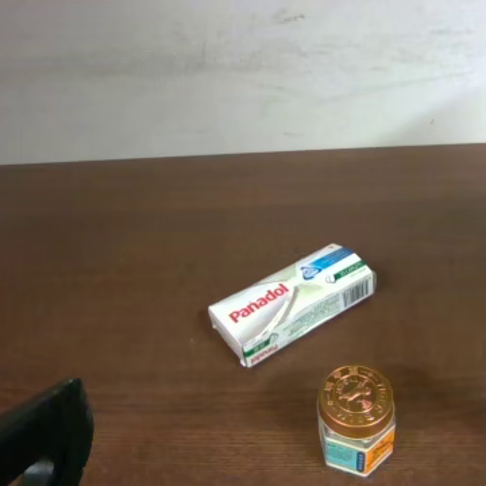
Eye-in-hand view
Assuming the fingertips can cover 20 cm in a straight line, is the jar close enough for them to reach? Yes or no?

Yes

If the gripper heads right from where it is now, is it moving toward the yellow label? Yes or no?

Yes

moving the gripper 20 cm forward: do the fingertips end up past the yellow label? Yes or no?

Yes

